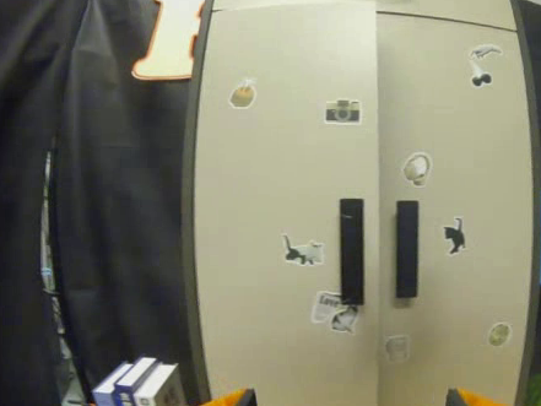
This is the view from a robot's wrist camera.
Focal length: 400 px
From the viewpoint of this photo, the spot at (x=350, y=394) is 18 inches away.
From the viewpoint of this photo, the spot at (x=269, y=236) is 19 inches away.
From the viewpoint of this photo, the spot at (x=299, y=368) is 19 inches away.
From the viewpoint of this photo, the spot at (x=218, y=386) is 20 inches away.
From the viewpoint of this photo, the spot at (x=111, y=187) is 35 inches away.
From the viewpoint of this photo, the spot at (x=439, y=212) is 19 inches away.
